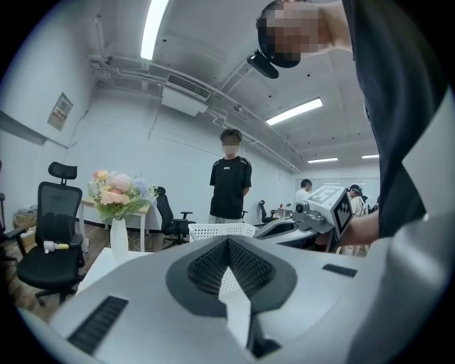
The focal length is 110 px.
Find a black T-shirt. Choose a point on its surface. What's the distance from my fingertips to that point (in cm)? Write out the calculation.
Where the fingertips would meet: pixel (234, 232), depth ≈ 11.0 cm
Black T-shirt: pixel (231, 176), depth ≈ 110.6 cm
Forward = object depth − fingertip depth = 110.6 − 11.0 = 99.6 cm
Right of the fingertips ≈ 3.5 cm
Down from the fingertips ≈ -11.6 cm
Distance = √(forward² + right² + down²) = √(99.6² + 3.5² + (-11.6)²) = 100.3 cm
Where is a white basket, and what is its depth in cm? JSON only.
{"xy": [200, 232], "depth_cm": 48.0}
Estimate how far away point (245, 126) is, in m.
3.16
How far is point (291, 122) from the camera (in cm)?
303.1
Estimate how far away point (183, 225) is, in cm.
161.9
